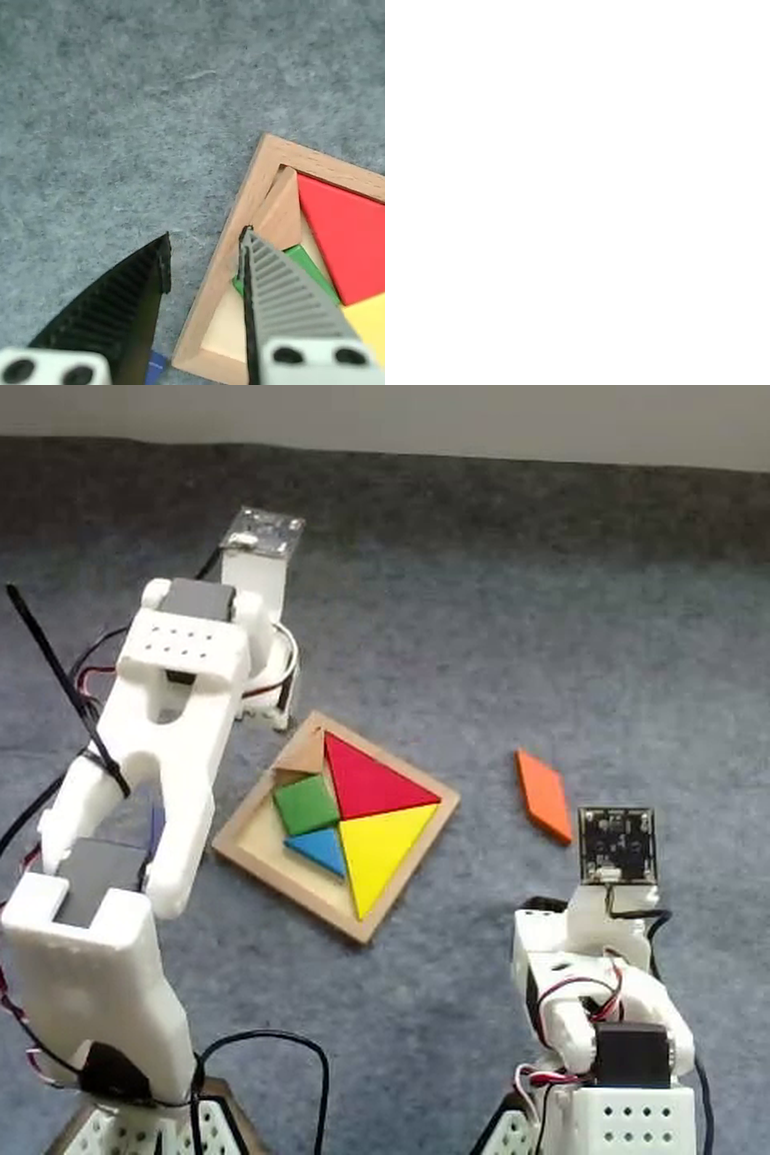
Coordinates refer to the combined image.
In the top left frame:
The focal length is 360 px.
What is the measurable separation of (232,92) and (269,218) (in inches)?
2.20

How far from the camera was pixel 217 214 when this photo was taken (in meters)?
0.166

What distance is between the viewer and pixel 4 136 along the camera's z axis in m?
0.158

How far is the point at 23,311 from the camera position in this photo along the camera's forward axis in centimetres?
18.1

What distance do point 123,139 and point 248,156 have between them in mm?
55

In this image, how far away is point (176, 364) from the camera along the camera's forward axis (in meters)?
0.177

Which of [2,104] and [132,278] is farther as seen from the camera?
[2,104]

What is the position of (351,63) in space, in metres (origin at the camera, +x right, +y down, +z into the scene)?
(0.065, -0.052, 0.148)

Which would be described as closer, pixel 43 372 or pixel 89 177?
pixel 43 372

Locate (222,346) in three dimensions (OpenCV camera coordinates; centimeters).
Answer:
(1.5, 7.6, 17.8)

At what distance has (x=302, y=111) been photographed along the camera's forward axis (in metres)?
0.154

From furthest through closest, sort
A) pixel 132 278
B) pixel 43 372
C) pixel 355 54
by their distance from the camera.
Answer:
pixel 355 54, pixel 132 278, pixel 43 372

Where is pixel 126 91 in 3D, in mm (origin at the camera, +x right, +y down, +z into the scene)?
(-28, -42, 153)

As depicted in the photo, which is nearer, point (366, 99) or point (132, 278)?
point (132, 278)

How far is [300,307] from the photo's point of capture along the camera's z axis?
0.291 ft

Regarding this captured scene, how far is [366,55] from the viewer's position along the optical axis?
0.148 metres

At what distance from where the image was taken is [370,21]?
14.4 centimetres

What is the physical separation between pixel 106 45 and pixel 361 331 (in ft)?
0.554

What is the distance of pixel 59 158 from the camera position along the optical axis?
16.0cm

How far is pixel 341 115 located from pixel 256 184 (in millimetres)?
46

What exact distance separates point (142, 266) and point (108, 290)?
0.015 m

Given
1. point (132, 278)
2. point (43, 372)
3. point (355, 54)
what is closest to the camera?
point (43, 372)

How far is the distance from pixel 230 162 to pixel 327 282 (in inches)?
2.76
